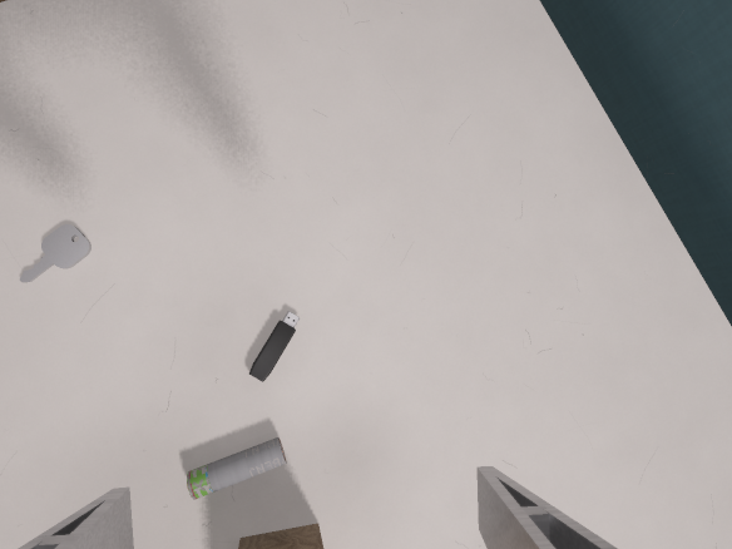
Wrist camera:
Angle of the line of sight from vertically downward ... 12°
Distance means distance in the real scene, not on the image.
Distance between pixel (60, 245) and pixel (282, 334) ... 5.2 inches
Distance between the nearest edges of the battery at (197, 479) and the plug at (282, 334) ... 1.2 inches
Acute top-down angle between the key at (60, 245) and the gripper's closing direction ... 40°
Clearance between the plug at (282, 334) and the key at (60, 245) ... 4.3 inches
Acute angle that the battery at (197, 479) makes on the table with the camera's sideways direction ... 19°
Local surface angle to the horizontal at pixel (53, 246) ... 0°
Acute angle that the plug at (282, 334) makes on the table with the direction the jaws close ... 57°
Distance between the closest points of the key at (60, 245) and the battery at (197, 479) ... 5.0 inches
